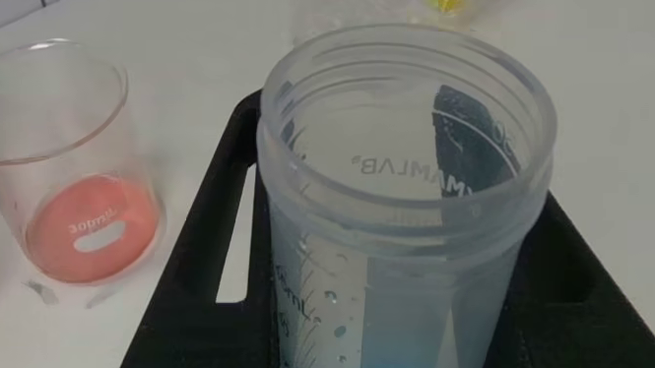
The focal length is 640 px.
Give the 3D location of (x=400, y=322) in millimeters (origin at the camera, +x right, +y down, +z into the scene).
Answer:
(9, 17, 82)

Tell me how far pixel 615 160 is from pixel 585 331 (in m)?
0.363

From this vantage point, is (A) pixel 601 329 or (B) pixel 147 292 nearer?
(A) pixel 601 329

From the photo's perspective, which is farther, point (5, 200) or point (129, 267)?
point (129, 267)

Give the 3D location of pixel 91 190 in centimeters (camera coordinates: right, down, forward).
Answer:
(-11.1, 0.3, 29.6)

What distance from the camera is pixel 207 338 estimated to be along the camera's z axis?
74mm

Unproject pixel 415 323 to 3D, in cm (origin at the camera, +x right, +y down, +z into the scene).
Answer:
(1.1, 1.7, 8.2)

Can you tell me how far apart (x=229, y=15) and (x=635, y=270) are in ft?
1.085

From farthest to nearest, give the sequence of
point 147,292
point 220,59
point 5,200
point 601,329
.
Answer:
point 220,59 → point 147,292 → point 5,200 → point 601,329

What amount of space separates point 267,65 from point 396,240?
392 millimetres

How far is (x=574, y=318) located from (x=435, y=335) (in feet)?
0.055

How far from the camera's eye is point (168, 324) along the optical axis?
2.96 inches

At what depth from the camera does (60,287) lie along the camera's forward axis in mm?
342

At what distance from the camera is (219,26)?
1.569 ft

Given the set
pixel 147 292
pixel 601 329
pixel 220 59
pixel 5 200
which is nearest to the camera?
pixel 601 329

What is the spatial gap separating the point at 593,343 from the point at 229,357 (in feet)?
0.135

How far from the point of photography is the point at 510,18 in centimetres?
49.2

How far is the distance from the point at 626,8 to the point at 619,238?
232 millimetres

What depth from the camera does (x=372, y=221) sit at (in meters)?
0.075

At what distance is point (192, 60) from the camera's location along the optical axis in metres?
0.454

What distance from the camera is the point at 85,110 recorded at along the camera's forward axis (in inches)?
12.71

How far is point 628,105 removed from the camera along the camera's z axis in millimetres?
435

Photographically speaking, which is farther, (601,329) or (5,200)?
(5,200)
